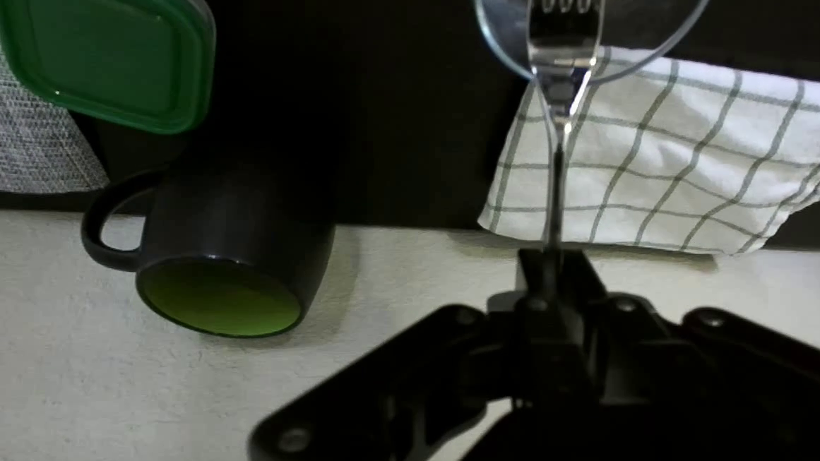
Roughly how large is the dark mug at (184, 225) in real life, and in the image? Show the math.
Physical span ≈ 13.8 cm
Opposite edges: (94, 201), (326, 264)
Span in the image = √((326 - 94)² + (264 - 201)²) = 240 px
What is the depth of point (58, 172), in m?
0.341
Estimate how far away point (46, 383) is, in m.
0.316
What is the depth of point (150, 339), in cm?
34.0
